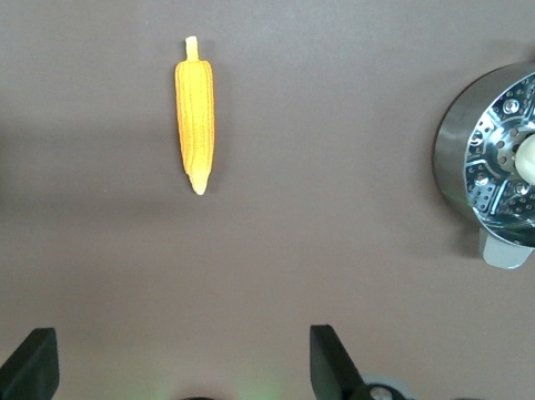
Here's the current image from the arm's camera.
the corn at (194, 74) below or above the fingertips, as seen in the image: above
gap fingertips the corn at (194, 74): 42.2 cm
